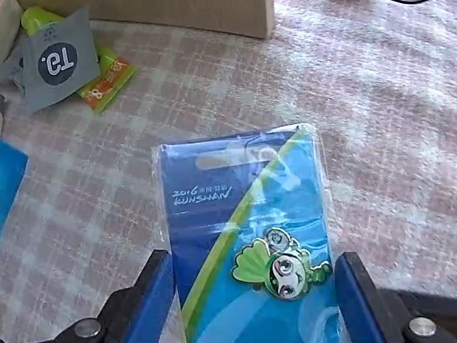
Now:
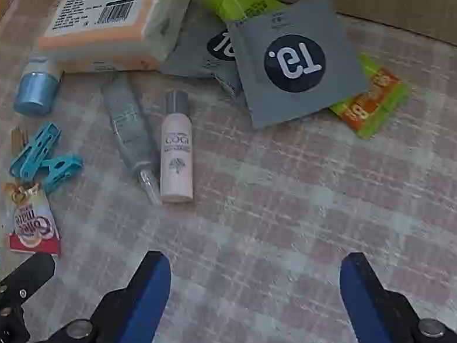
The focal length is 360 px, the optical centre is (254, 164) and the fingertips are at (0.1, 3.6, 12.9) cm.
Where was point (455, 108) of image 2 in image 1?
[175, 80]
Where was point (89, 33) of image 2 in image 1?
out of view
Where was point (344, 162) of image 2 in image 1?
[83, 133]
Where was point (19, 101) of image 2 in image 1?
out of view
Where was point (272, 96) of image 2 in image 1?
[41, 89]
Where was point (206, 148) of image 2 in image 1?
[10, 132]
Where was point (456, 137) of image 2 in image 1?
[170, 103]
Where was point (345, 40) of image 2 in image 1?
[91, 40]
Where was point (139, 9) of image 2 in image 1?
out of view
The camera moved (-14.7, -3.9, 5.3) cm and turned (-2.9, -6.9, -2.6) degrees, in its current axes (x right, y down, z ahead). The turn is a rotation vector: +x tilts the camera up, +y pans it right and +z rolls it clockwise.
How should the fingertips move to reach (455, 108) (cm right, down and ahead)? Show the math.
In image 1: (175, 80)
Lens distortion: too large to triangulate
Depth: about 19.5 cm
Right of the camera: about 12.4 cm
Down from the camera: about -3.4 cm
Offset = (right, down, depth) - fingertips = (12.4, -3.4, 19.5) - (0.1, 3.6, 12.9) = (12.3, -7.0, 6.6) cm
Would closing now pinch that exact spot? no
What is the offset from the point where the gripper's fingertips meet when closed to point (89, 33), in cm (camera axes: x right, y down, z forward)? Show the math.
In image 1: out of view, so can't triangulate
Depth: about 22.2 cm
Right of the camera: about -11.6 cm
Down from the camera: about -9.2 cm
Offset = (right, down, depth) - fingertips = (-11.6, -9.2, 22.2) - (0.1, 3.6, 12.9) = (-11.7, -12.8, 9.3) cm
Would closing now pinch that exact spot? no
